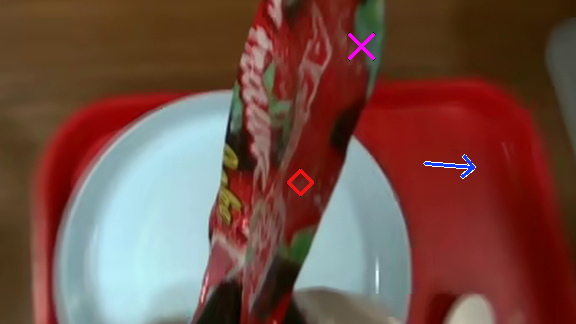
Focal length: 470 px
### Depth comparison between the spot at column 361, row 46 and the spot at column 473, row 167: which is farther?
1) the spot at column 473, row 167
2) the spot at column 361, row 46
1

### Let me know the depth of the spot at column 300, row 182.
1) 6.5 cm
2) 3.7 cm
1

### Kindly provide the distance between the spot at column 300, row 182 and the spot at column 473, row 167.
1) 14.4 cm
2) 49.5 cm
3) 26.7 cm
3

